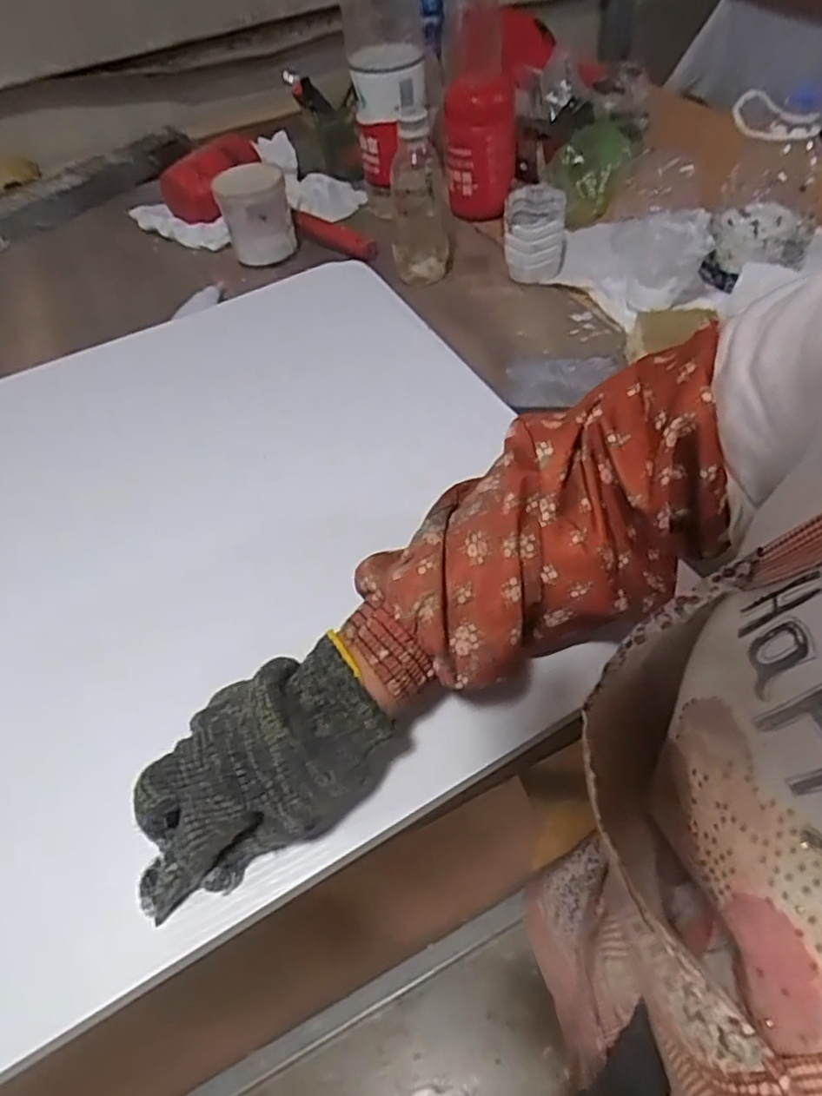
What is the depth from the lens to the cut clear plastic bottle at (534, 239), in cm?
70.1
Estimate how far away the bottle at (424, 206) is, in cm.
67.7
